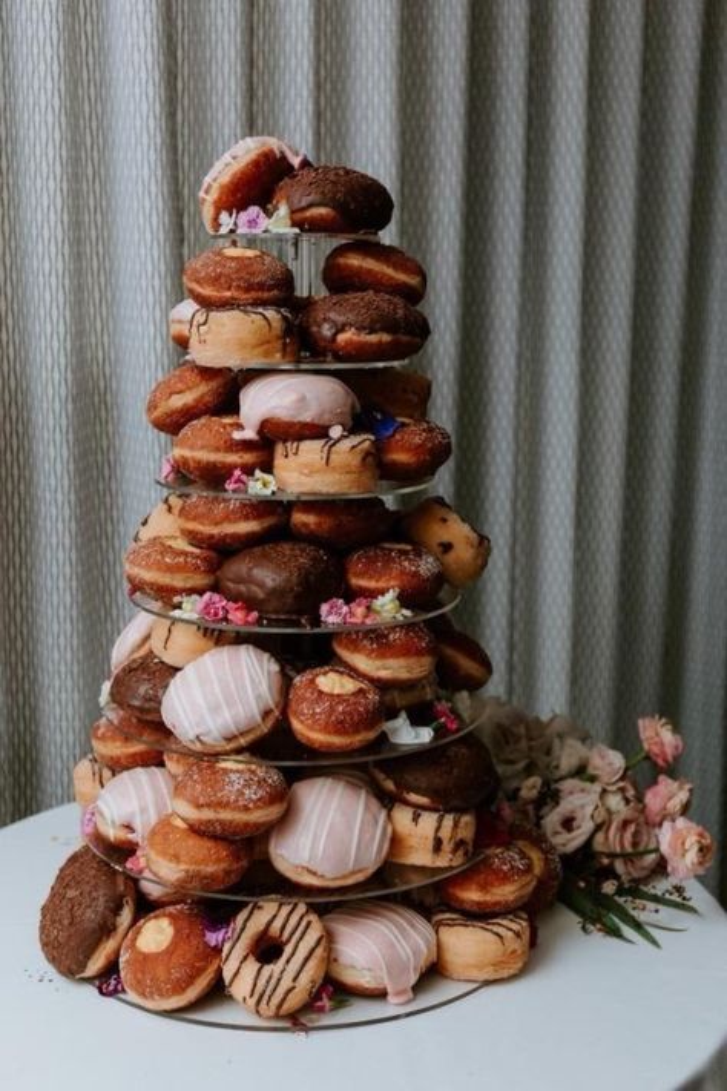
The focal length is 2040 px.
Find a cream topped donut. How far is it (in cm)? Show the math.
Position in the image: (224, 698)
Edge pixels: (169, 728), (281, 671)
Size in the image = √((281 − 169)² + (728 − 671)²) = 126 px
Real size ≈ 8.8 cm
Distance from the camera = focal length × real size ÷ size in the image = 2040 × 8.8 ÷ 126 = 142.5 cm
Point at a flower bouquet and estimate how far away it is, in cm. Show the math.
Position in the image: (601, 815)
Edge pixels: (497, 698), (687, 910)
Size in the image = √((687 − 497)² + (910 − 698)²) = 285 px
Real size ≈ 23.1 cm
Distance from the camera = focal length × real size ÷ size in the image = 2040 × 23.1 ÷ 285 = 165.3 cm
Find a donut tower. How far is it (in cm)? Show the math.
Position in the image: (298, 652)
Edge pixels: (286, 1021), (298, 155)
Size in the image = √((298 − 286)² + (1021 − 155)²) = 866 px
Real size ≈ 62.3 cm
Distance from the camera = focal length × real size ÷ size in the image = 2040 × 62.3 ÷ 866 = 146.8 cm
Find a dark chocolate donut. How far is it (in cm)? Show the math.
Position in the image: (442, 777)
Edge pixels: (376, 780), (496, 772)
Size in the image = √((496 − 376)² + (780 − 772)²) = 120 px
Real size ≈ 8.7 cm
Distance from the camera = focal length × real size ÷ size in the image = 2040 × 8.7 ÷ 120 = 147.9 cm
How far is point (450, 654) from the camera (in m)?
1.549
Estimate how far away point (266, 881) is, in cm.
147.3
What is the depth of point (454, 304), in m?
1.993
